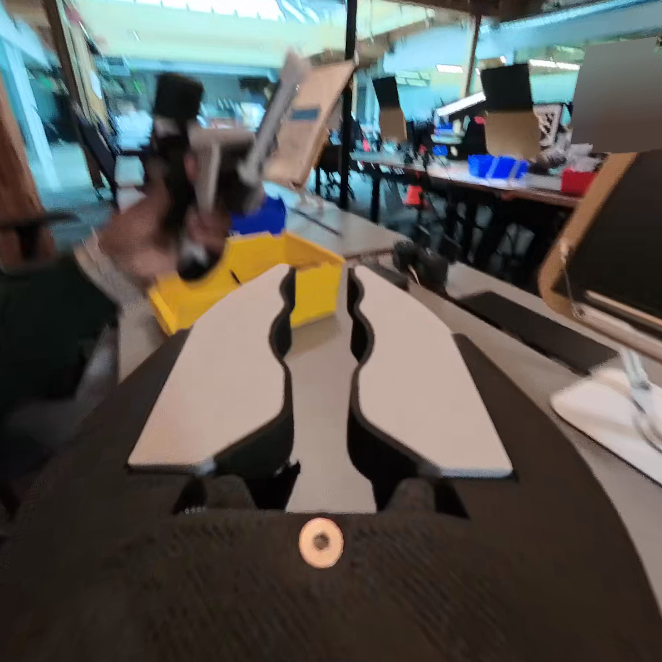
1. Tell me how far into the scene the point at (437, 368) sits, measured from the camera. Use cm.
8.7
2. Estimate the camera's range to the point at (408, 300). Use cm.
11.0
3. Between the point at (171, 247) and the point at (437, 228), what's closest to the camera?
point at (171, 247)
4. Give the depth of the point at (225, 265) relative to the camera. Use cm.
70.3
5. Depth reading at the point at (264, 249), in cm?
73.9
6. Estimate depth: the point at (407, 378). Use cm.
8.4
7. Please compute the straight-line distance between the point at (437, 368) and the point at (408, 300). Use cm.
2.9
